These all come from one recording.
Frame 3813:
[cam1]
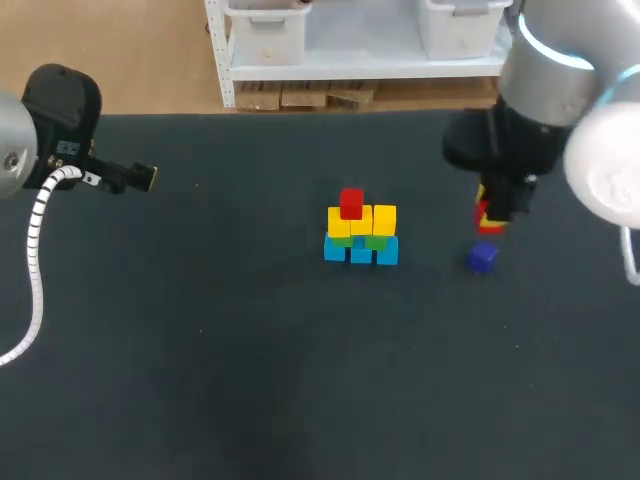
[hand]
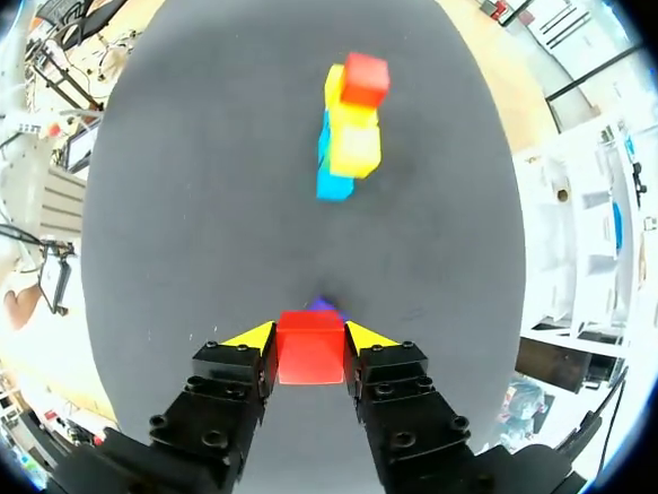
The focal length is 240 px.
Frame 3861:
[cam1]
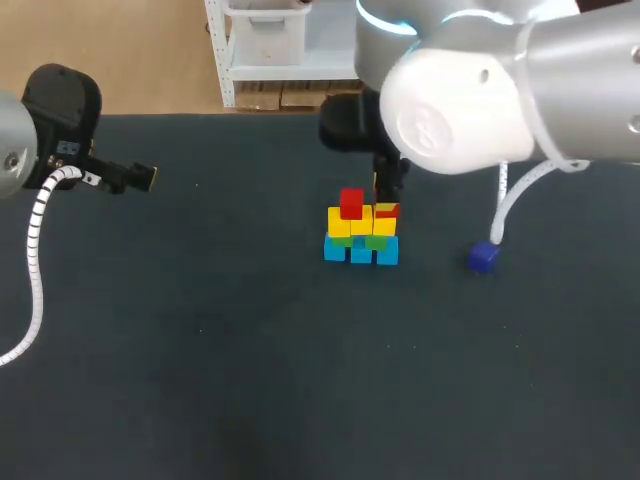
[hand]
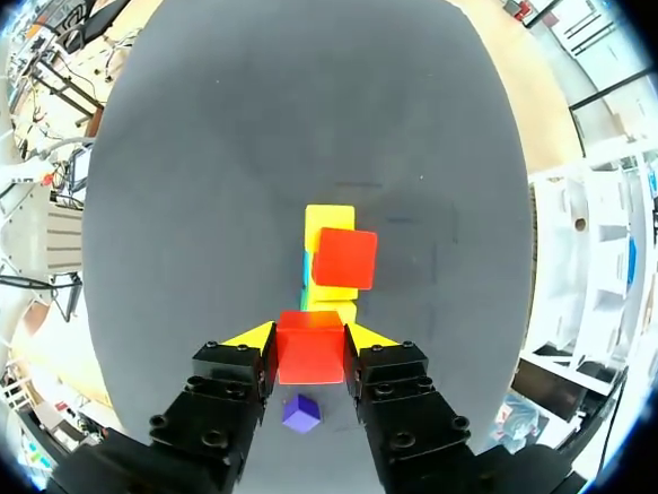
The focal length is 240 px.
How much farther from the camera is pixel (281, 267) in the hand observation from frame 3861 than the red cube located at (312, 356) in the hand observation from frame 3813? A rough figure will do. 130 mm
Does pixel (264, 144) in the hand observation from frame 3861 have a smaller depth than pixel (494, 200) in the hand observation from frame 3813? yes
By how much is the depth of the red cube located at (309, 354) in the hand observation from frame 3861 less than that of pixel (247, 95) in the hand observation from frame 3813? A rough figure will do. 133 mm
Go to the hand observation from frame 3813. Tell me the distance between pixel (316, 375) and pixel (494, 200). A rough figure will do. 343 mm
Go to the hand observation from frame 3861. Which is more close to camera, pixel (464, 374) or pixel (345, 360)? pixel (345, 360)
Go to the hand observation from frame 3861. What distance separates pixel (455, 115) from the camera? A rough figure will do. 254 mm
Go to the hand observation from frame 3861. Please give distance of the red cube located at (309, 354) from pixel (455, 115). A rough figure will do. 326 mm
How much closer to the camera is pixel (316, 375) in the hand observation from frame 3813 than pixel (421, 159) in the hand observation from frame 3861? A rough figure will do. 144 mm
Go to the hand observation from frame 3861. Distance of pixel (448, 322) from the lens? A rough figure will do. 255 mm
